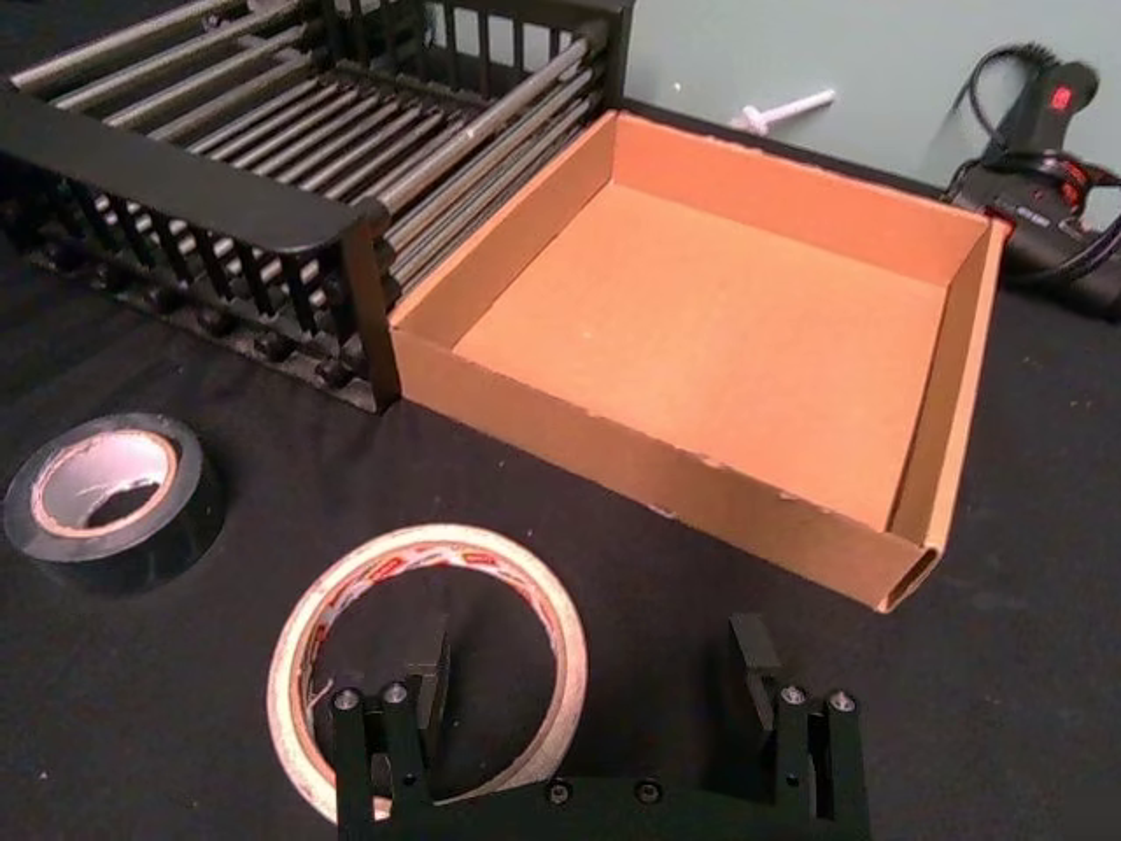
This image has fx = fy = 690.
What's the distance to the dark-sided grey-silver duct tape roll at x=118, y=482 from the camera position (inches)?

Around 9.7 inches.

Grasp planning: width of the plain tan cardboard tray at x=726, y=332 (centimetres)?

Around 20.2 centimetres.

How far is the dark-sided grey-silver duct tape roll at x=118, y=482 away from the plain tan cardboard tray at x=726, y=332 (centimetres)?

Around 25.3 centimetres.

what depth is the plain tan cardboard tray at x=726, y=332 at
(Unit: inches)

Around 12.4 inches.

